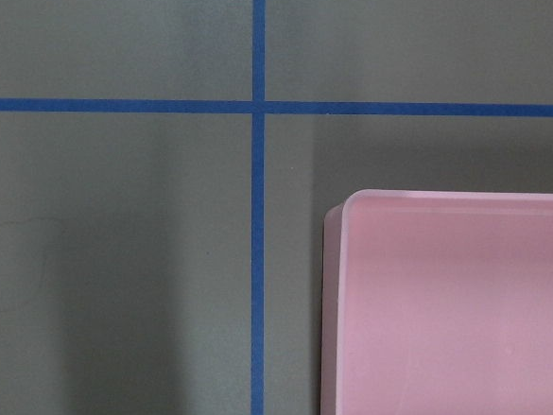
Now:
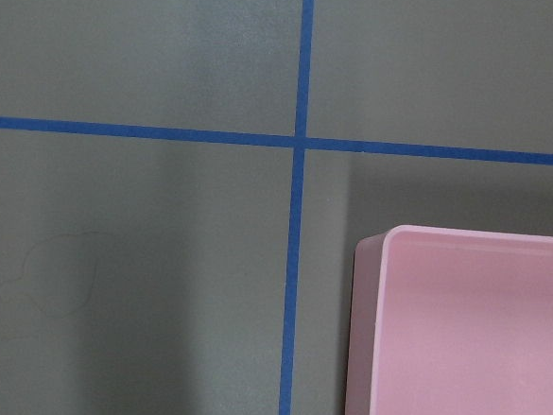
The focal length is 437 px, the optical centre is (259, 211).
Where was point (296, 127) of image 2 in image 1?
[253, 90]
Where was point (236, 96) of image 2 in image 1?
[186, 60]
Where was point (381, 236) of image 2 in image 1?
[342, 203]
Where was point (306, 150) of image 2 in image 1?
[266, 115]
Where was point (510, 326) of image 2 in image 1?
[494, 292]
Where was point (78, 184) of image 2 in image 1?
[19, 167]
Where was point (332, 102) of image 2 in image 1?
[291, 60]
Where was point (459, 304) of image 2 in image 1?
[438, 272]
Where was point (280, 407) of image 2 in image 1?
[252, 391]
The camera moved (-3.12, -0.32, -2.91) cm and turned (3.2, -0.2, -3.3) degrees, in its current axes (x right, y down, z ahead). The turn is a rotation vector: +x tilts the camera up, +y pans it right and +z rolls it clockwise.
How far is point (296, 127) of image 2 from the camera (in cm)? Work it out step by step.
In image 1: (253, 90)
Lens distortion: small
With the camera's turn undone = (253, 90) rotated by (-3.2, 0.2, 3.3) degrees = (261, 116)
Shift in x = 261 - 296 = -35 px
Pixels from centre = 261 - 259 = 2 px
Depth = (focal length * move right - pixels from centre * move ahead) / shift = (437 * (-3.12) - 2 * (-2.91)) / (-35) = (-1363.44 - (-5.82)) / (-35) = -1357.62 / (-35) = 38.8 cm
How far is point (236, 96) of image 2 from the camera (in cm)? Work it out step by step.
In image 1: (186, 60)
Lens distortion: small
With the camera's turn undone = (186, 60) rotated by (-3.2, 0.2, 3.3) degrees = (197, 83)
Shift in x = 197 - 236 = -39 px
Pixels from centre = 197 - 259 = -62 px
Depth = (focal length * move right - pixels from centre * move ahead) / shift = (437 * (-3.12) - (-62) * (-2.91)) / (-39) = (-1363.44 - 180.42) / (-39) = -1543.86 / (-39) = 39.6 cm
